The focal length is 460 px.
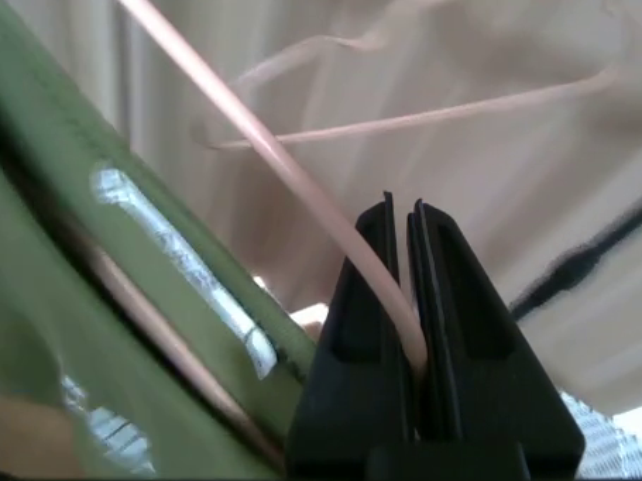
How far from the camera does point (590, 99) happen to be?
1.919ft

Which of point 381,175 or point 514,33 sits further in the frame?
point 381,175

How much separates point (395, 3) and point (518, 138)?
0.271m

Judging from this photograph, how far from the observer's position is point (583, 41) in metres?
0.526

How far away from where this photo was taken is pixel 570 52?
0.541 meters

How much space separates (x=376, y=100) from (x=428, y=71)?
0.090 m

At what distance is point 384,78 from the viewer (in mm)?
634

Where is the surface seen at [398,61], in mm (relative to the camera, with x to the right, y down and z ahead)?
(106, -241, 609)

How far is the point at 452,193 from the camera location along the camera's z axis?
773 mm

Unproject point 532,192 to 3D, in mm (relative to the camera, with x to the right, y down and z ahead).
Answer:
(357, -81, 739)

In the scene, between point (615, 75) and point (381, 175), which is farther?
point (381, 175)

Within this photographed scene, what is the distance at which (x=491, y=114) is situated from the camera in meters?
0.638

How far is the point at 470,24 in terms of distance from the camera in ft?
1.773

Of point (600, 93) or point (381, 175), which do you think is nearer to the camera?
point (600, 93)

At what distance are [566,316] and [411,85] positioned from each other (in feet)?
2.119

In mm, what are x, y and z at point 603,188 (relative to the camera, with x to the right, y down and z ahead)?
(463, -86, 704)

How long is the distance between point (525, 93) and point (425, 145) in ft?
0.547

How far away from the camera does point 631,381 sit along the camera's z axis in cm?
101.0

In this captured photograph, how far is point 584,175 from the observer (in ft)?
2.272

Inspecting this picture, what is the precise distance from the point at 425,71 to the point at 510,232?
37.1 centimetres

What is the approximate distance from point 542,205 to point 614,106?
0.211 metres
